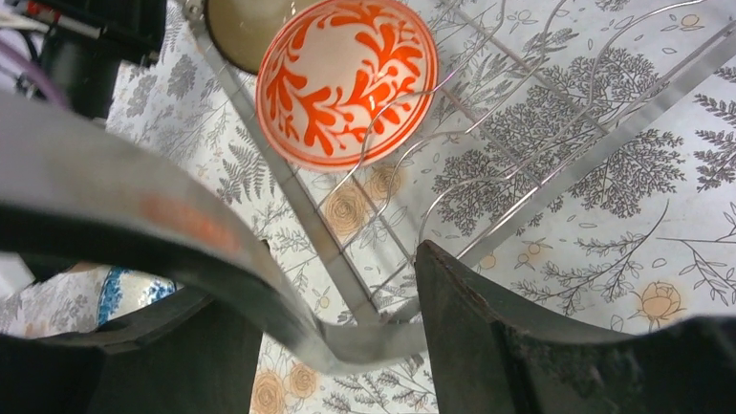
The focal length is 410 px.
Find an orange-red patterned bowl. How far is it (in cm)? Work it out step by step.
Position in the image: (351, 55)
Endpoints: (257, 82), (436, 82)
Apparent size = 436 - 257 = 179 px
Physical size ≈ 11.1 cm
Distance = focal length · physical size / apparent size = 410 · 11.1 / 179 = 25.4 cm
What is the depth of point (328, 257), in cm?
34.2
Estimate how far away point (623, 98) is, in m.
0.246
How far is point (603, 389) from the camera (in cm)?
4.7
